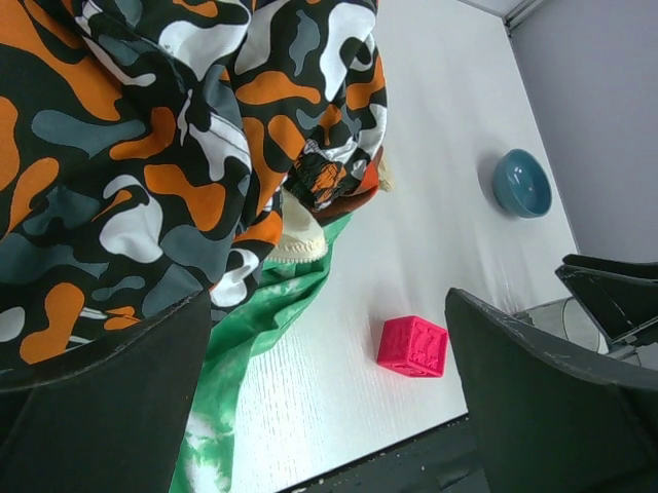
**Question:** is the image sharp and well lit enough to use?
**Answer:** Yes, it's bright and mostly in focus, with soft shadows on the white surface.

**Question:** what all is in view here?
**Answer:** A patterned cloth, a green cloth, some cream and rust fabric, a pinkish-red block, a small teal bowl, a clear container and dark gripper parts, around a white surface.

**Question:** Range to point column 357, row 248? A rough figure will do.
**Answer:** 48 centimeters

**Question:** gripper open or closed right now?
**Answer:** open, jaws wide apart

